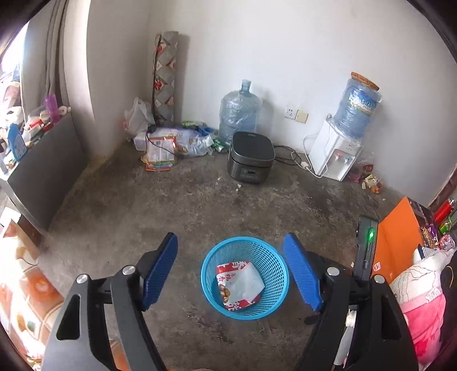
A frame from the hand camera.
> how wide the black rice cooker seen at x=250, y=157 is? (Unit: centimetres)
23.4 centimetres.
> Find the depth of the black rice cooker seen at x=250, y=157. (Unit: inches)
33.6 inches.
